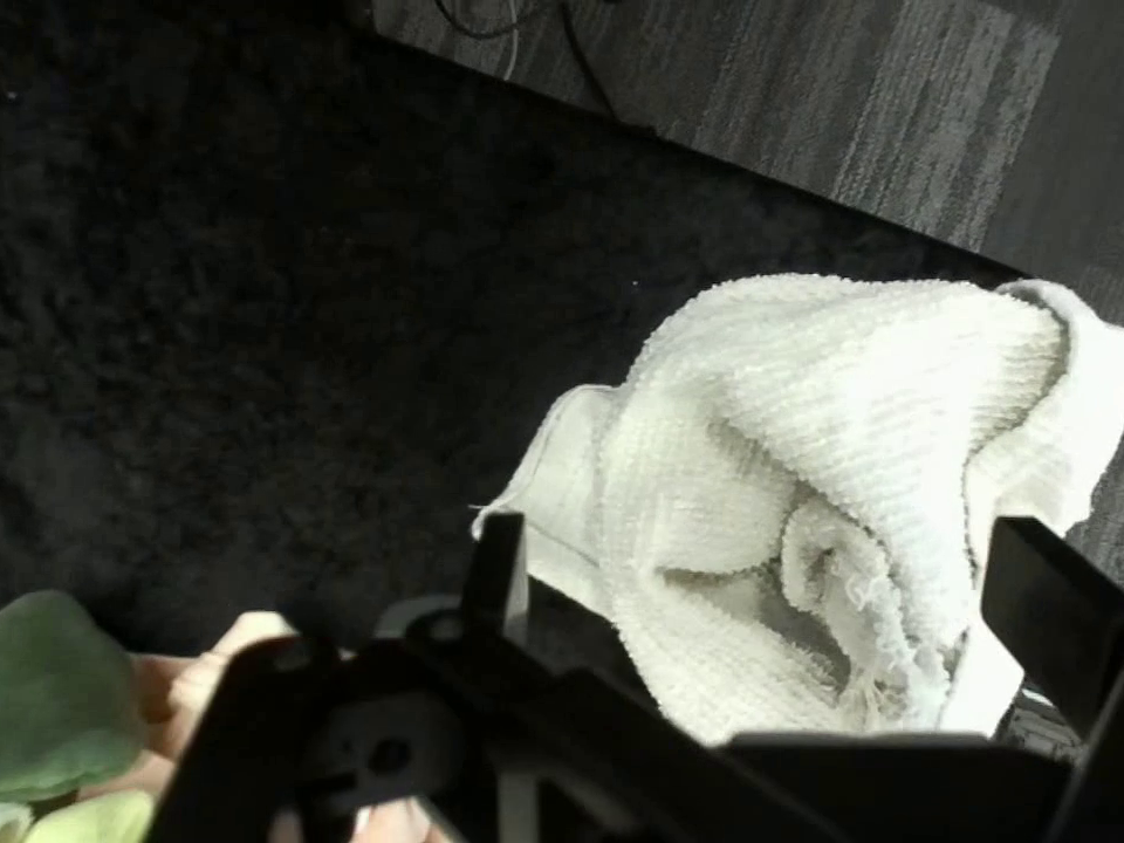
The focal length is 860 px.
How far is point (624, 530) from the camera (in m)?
0.26
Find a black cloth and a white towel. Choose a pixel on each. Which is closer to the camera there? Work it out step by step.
Black cloth: at (252, 255), depth ~ 28.9 cm
White towel: at (762, 493), depth ~ 26.0 cm
Comparison: 26.0 < 28.9
Answer: white towel
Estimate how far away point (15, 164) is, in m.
0.28
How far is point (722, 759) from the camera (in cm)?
8.3
